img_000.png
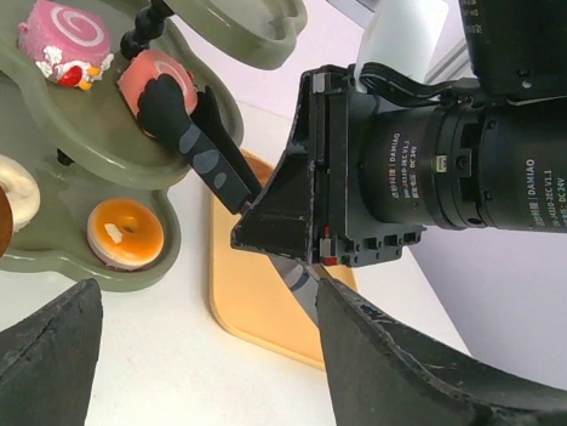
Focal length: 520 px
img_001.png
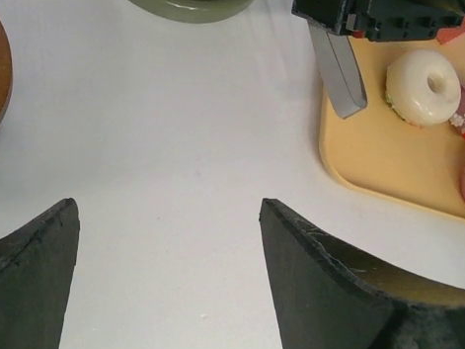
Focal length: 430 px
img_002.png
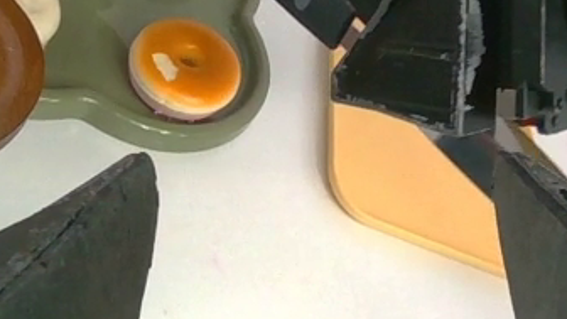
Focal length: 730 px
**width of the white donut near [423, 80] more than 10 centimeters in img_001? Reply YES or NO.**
NO.

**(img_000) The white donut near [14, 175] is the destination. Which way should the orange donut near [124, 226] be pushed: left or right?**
left

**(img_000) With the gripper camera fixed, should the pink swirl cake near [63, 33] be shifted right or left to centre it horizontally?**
right

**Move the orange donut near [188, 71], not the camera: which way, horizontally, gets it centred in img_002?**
right

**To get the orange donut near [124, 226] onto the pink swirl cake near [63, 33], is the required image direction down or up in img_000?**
up

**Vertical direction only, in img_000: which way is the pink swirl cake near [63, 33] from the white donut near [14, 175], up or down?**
up

